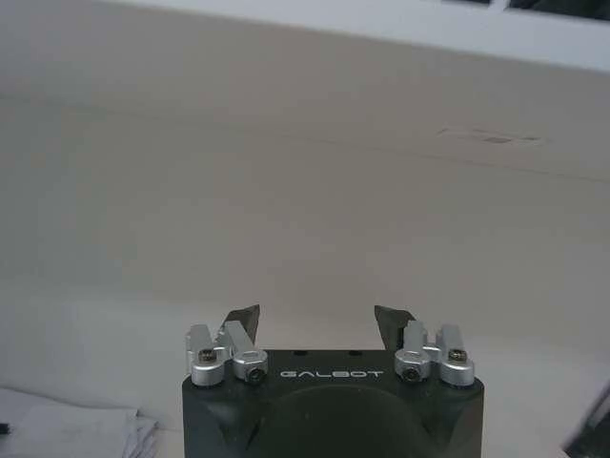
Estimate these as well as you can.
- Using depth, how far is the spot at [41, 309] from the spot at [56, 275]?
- 4.9 centimeters
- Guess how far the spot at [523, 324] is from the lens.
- 45.4 centimeters
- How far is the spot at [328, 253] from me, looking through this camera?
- 44.1 centimeters
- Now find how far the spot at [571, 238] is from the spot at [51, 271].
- 62.1 centimeters
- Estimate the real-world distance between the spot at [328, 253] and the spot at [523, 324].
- 25.7 centimeters
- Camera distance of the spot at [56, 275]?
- 44.2 centimeters
